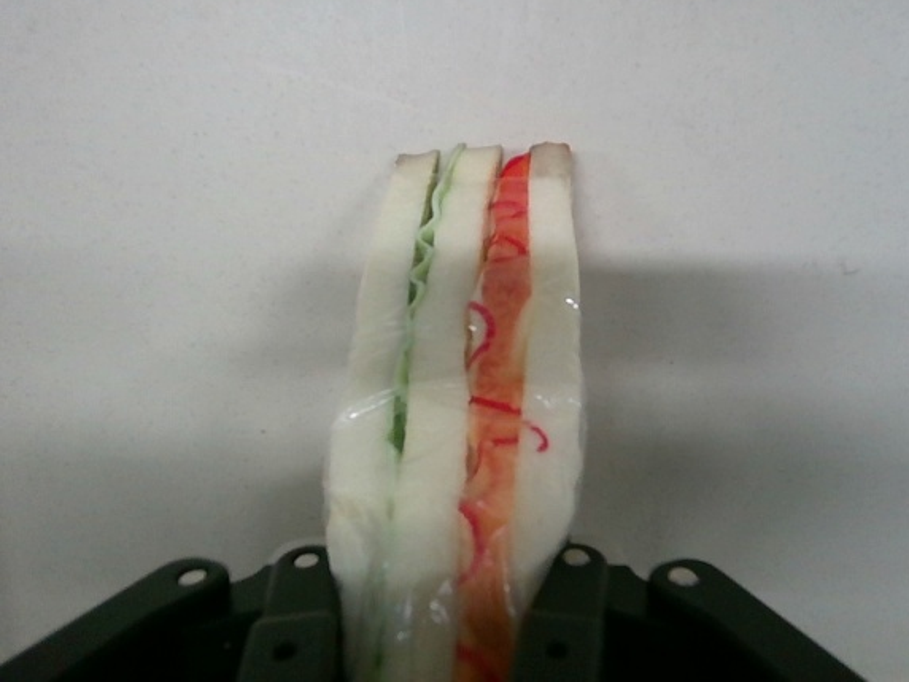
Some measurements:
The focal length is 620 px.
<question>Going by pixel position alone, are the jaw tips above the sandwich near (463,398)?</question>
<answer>no</answer>
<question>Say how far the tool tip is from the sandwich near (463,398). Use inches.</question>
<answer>2.2in</answer>
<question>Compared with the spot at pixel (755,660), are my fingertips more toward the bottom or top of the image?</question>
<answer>top</answer>
